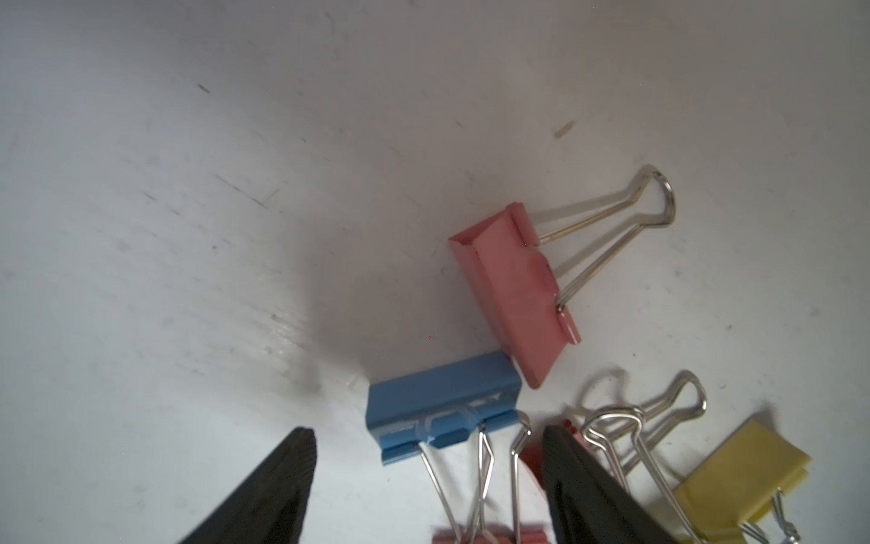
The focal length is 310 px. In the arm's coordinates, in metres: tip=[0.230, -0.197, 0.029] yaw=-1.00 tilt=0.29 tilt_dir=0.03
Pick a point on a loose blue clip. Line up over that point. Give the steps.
Loose blue clip: at (442, 405)
Spot straight below the gripper: (427, 423)
Gap right in the picture ≈ 0.005 m
Gap up in the picture ≈ 0.005 m
Picture right, in the arm's axes = (cos(yaw), sin(yaw)) = (cos(-1.00), sin(-1.00)) = (0.540, -0.841)
Picture up, in the arm's axes = (-sin(yaw), cos(yaw)) = (0.841, 0.540)
Move = gap right · picture right + gap up · picture up = 0.005 · (0.540, -0.841) + 0.005 · (0.841, 0.540) = (0.007, -0.002) m
Goal = tip + move = (0.230, -0.197) + (0.007, -0.002) = (0.237, -0.199) m
Distance to move = √(0.007² + (-0.002)²) = 0.007 m
Lined up already (within 0.02 m)? 0.007 < 0.02, so yes
